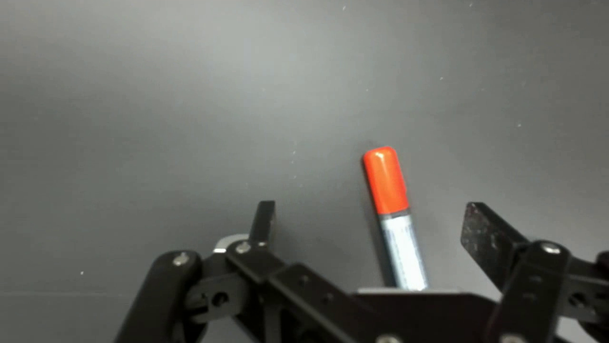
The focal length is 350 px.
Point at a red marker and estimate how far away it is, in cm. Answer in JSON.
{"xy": [386, 179], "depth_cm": 19.6}
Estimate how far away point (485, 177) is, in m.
0.211
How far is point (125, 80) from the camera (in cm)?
20.7
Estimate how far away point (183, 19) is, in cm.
20.9
